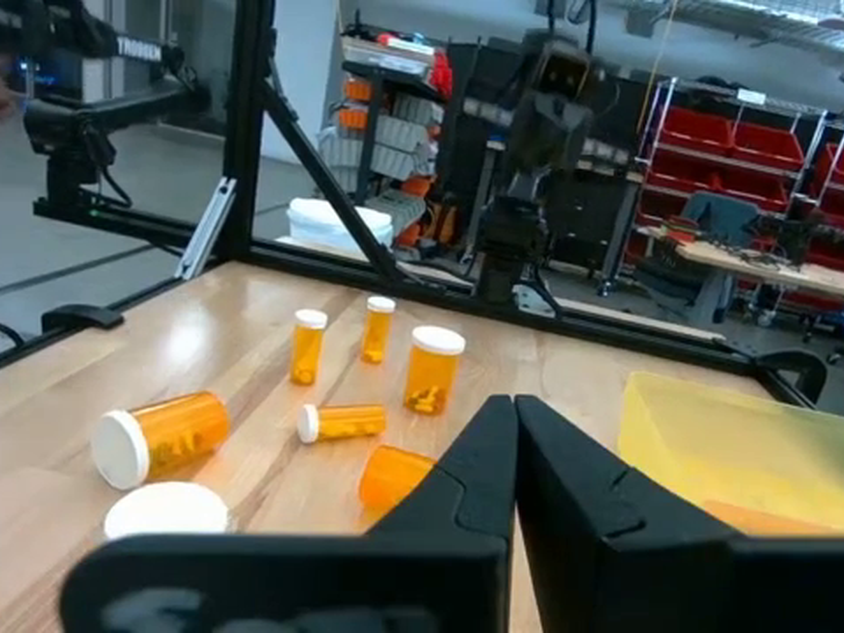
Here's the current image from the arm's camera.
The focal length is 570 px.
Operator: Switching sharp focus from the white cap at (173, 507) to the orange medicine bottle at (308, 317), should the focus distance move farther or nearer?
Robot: farther
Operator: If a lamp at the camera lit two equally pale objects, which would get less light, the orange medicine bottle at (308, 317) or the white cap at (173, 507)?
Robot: the orange medicine bottle
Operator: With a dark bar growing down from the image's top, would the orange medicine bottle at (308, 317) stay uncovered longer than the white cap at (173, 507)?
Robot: no
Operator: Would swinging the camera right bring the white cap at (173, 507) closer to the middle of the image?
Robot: no
